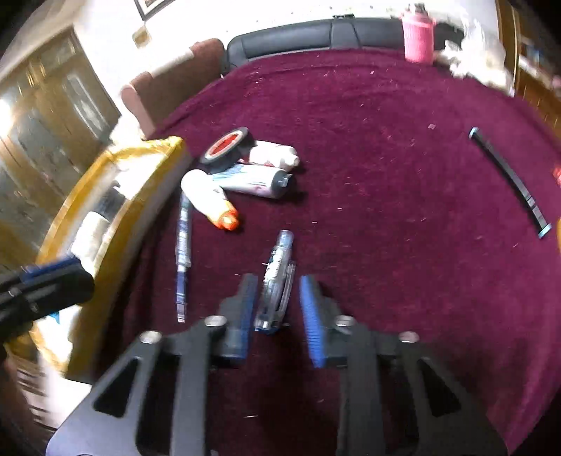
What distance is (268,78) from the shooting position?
0.388 meters

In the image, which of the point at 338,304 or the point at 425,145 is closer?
the point at 338,304

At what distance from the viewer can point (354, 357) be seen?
5.7cm

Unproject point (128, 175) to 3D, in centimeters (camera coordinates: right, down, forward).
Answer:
(-23.6, -8.4, 27.2)

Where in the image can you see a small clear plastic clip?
(275, 283)

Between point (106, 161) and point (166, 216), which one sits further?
point (106, 161)

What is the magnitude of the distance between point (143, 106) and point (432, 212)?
4.703 ft

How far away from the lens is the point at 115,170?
0.280 metres

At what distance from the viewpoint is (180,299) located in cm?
14.2

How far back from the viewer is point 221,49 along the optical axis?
129.9 cm

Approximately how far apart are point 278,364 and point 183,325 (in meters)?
0.072

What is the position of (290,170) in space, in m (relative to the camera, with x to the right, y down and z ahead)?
(0.011, -0.052, 0.187)

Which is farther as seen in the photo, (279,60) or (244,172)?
(279,60)

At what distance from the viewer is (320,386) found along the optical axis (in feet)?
0.299

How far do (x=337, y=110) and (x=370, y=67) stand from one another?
0.239 metres

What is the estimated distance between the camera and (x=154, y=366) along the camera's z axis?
5.0 centimetres

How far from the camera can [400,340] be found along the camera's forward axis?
0.204ft

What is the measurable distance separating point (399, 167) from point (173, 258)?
0.685 feet
